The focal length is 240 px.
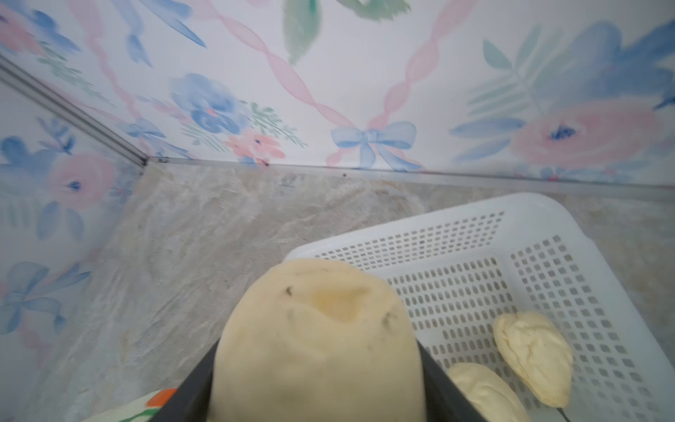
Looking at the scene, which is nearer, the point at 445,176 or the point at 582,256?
the point at 582,256

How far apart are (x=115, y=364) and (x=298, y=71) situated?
0.608 meters

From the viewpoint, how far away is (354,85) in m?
0.335

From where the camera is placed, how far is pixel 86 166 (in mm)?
610

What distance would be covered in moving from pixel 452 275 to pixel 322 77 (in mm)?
337

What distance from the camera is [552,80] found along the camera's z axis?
263 millimetres

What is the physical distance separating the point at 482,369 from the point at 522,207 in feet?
0.604

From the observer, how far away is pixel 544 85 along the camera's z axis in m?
0.270

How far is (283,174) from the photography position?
1.742 ft

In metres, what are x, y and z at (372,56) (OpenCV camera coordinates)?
(0.062, -0.179, 0.294)

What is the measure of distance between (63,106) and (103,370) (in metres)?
0.545

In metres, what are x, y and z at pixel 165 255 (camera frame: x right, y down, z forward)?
(-0.352, 0.091, 0.529)

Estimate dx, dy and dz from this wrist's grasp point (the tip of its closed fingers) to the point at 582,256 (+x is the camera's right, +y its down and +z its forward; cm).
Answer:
(27.1, -0.7, 15.1)

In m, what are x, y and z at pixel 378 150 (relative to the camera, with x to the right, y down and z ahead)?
(0.103, -0.105, 0.436)

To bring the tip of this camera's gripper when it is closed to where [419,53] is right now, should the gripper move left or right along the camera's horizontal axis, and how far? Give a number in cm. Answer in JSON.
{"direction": "right", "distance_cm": 11.3}

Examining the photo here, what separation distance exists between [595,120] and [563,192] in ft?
0.404

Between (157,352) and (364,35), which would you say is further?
(157,352)

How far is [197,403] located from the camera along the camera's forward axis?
0.234 ft

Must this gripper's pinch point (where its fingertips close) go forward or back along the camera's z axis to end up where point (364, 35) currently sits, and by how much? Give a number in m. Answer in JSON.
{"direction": "forward", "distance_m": 0.180}

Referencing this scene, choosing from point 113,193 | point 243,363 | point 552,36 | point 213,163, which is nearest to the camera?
point 243,363

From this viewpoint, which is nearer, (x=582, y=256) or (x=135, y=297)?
(x=582, y=256)

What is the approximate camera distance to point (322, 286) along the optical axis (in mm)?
75

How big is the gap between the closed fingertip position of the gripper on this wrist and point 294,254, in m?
0.248

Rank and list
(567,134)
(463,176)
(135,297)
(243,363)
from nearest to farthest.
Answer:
(243,363)
(567,134)
(463,176)
(135,297)

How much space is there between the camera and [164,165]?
0.646 meters

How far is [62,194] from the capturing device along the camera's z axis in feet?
1.873

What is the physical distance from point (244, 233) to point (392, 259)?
0.303 m
